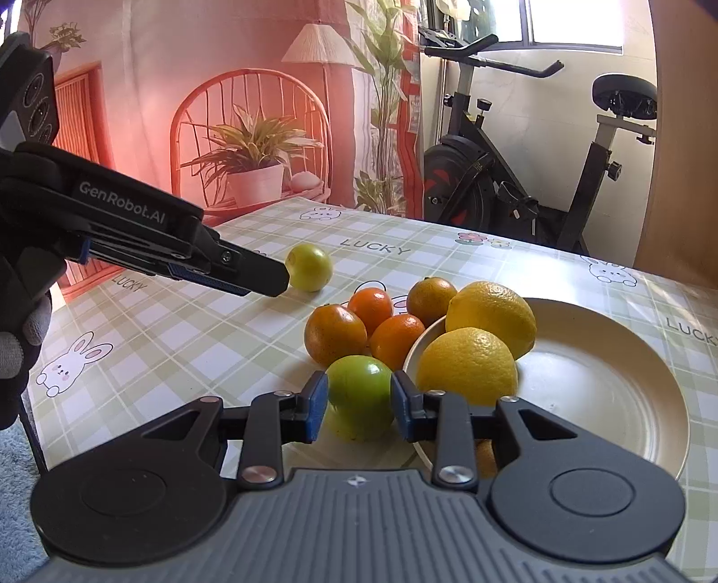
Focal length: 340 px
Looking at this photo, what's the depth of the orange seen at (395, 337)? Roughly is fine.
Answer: 218 millimeters.
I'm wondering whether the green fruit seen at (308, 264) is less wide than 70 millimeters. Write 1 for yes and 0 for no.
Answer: 1
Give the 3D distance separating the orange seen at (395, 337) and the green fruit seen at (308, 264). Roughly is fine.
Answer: 124 millimeters.
